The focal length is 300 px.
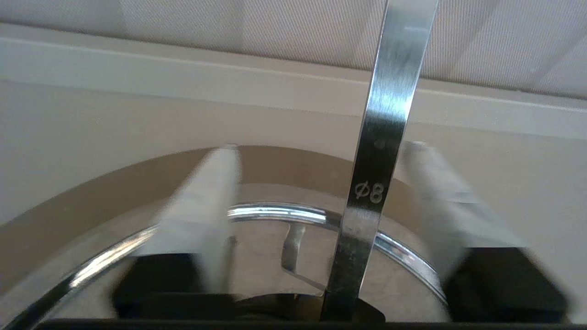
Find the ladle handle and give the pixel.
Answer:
[380, 151]

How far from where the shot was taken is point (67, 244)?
130 mm

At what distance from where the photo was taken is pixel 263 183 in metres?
0.168

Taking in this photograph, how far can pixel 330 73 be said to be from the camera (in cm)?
22.3

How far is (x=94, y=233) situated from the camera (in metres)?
0.135

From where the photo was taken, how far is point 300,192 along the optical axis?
167mm

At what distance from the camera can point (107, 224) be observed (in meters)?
0.140
